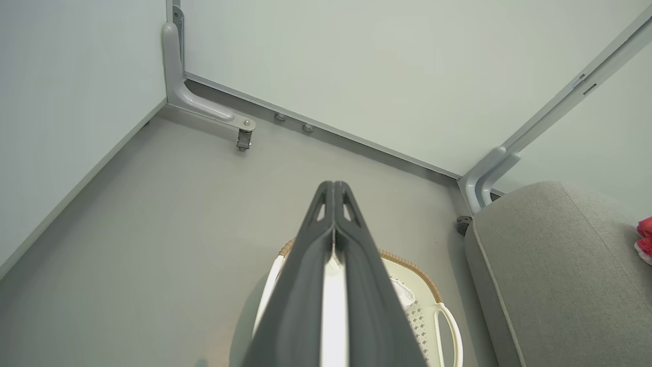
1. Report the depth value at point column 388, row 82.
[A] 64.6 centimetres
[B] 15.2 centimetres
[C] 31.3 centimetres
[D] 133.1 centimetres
[A] 64.6 centimetres
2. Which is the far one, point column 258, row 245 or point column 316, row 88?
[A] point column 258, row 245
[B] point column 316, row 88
[B] point column 316, row 88
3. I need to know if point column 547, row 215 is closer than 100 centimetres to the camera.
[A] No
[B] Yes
[B] Yes
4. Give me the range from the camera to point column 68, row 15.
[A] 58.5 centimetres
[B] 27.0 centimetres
[B] 27.0 centimetres
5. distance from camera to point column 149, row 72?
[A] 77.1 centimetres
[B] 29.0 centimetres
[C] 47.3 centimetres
[C] 47.3 centimetres
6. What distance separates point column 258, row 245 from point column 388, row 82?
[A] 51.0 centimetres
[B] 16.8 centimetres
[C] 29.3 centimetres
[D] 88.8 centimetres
[A] 51.0 centimetres
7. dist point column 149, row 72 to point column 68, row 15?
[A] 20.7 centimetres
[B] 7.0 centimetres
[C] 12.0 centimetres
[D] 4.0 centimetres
[A] 20.7 centimetres
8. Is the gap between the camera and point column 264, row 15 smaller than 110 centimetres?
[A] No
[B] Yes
[B] Yes
